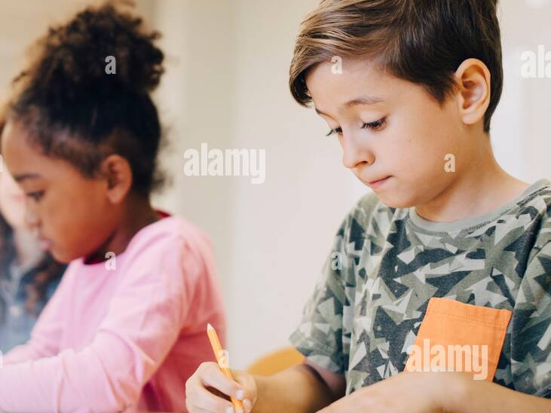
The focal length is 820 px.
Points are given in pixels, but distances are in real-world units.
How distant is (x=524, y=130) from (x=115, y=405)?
1.11 metres

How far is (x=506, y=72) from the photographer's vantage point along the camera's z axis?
178cm

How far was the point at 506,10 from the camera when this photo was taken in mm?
1766

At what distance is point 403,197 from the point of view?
88 centimetres

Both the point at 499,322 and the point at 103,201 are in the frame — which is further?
the point at 103,201

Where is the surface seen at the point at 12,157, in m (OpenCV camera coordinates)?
(-0.44, -0.08, 1.35)

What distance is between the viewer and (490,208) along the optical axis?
2.89ft

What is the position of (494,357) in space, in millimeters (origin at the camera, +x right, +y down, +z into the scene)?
(211, 146, 807)

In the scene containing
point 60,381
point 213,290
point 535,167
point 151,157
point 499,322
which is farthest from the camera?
point 535,167

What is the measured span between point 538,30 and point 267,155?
0.69m

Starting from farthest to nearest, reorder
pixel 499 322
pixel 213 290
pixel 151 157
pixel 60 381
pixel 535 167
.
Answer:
pixel 535 167 > pixel 151 157 > pixel 213 290 > pixel 60 381 > pixel 499 322

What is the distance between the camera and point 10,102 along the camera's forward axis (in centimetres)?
149

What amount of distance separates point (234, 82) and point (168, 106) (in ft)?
0.83

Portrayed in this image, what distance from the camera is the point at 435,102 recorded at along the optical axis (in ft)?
2.84

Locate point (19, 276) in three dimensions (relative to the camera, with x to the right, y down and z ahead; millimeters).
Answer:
(-644, 176, 2020)

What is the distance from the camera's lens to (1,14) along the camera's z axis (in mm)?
2627

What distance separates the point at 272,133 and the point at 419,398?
1.39 m

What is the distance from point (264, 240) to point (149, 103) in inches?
37.6

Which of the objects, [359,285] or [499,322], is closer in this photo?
[499,322]

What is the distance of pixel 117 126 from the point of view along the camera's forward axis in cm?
133

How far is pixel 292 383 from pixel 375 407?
0.28 m

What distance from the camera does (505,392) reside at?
678 mm

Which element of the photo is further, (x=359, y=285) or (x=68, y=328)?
(x=68, y=328)
